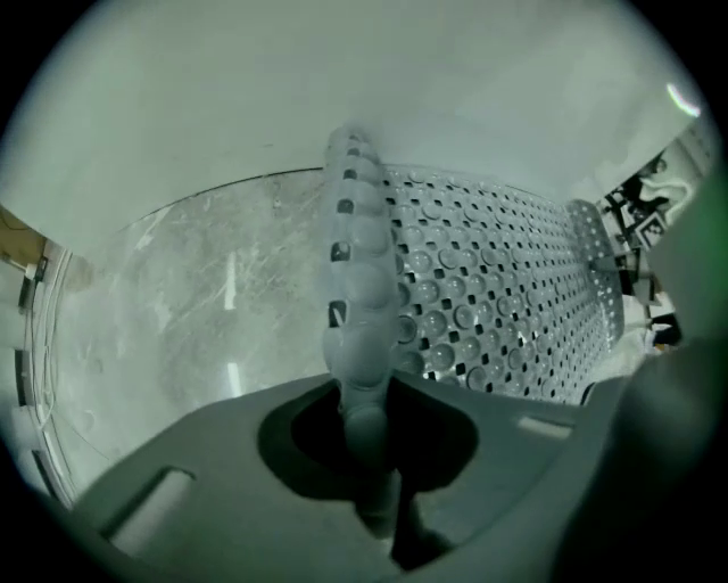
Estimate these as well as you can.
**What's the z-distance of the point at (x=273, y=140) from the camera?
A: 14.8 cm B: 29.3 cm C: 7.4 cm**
A

